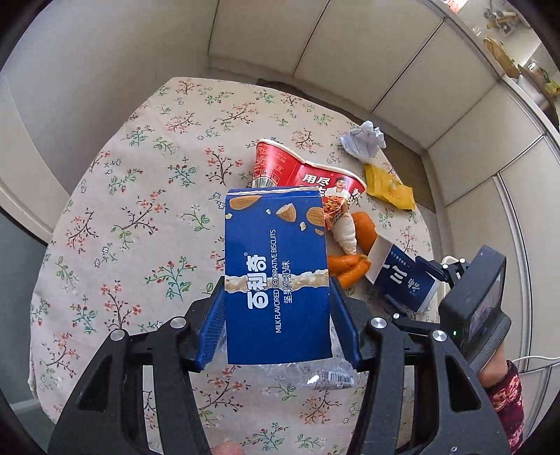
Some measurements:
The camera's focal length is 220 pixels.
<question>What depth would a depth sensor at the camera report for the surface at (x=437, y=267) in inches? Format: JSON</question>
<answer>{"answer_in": 8.8}</answer>
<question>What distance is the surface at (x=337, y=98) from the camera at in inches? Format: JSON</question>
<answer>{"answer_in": 33.1}</answer>
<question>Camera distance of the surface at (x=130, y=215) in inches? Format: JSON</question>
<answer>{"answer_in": 8.3}</answer>
